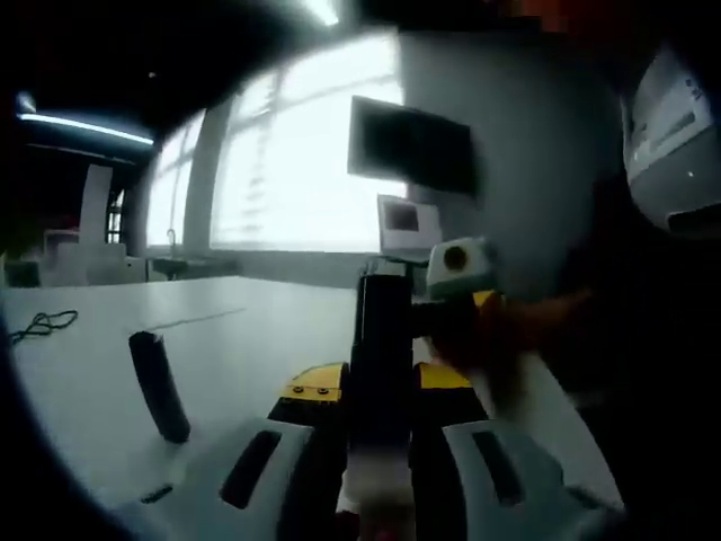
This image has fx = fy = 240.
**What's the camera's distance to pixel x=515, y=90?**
Somewhere near 0.933 metres.

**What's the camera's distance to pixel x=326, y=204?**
Somewhere near 1.461 metres.

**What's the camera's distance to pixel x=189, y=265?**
Somewhere near 1.491 metres.

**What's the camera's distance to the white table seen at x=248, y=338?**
Somewhere near 0.351 metres.

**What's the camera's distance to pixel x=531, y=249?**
Somewhere near 0.976 metres.

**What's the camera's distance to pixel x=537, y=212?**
Somewhere near 0.953 metres.

